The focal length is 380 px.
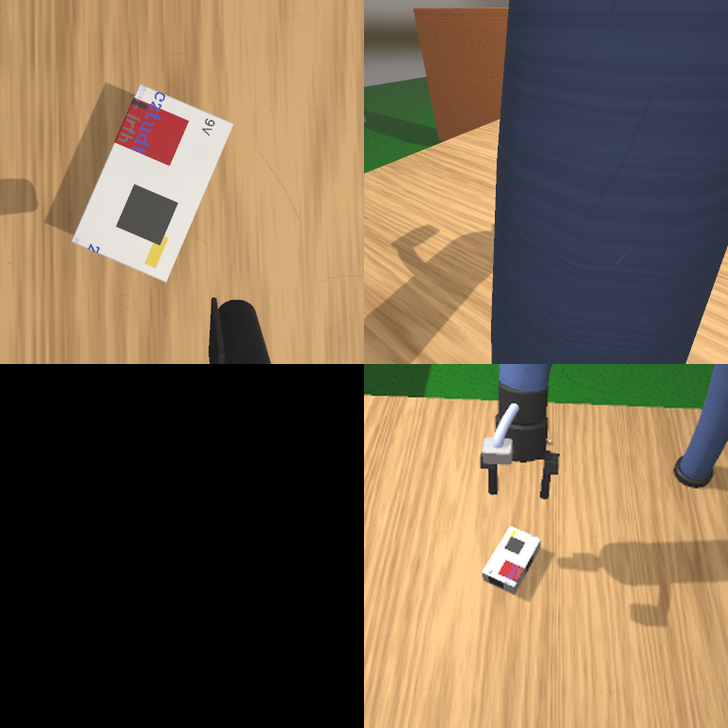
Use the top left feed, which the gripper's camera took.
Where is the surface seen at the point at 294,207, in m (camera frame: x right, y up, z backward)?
(0.087, -0.020, -0.302)

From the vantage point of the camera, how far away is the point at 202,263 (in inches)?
11.69

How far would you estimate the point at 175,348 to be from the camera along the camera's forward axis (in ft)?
0.960

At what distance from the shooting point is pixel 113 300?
29.3 cm

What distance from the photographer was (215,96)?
1.000 feet

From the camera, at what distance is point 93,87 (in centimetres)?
30.2

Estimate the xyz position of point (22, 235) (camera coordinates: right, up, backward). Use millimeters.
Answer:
(-124, -42, -294)

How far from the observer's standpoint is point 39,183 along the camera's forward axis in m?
0.297

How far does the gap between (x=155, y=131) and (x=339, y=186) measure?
0.152 m

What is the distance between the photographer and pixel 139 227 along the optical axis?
0.257m

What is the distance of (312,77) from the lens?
30.8 cm

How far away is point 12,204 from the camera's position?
0.968 feet

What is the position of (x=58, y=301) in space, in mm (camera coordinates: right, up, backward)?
(-96, -92, -292)
